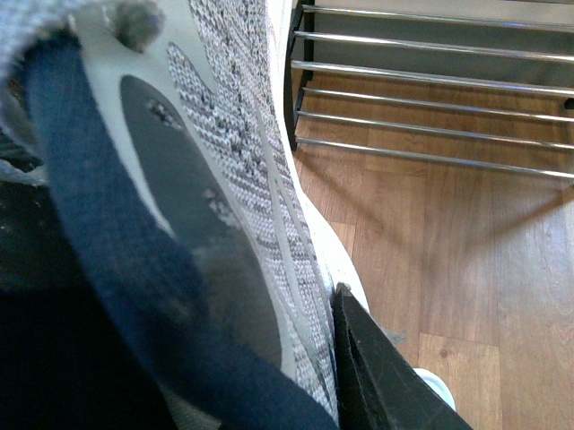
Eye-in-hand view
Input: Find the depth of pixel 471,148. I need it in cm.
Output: about 64.7cm
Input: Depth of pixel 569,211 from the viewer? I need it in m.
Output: about 0.587m
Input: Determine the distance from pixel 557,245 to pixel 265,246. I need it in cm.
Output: about 66.0cm
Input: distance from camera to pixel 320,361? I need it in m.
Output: about 0.070m
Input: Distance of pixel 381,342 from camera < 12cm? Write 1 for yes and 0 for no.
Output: 1
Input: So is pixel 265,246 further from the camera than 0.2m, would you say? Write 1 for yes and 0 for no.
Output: 0
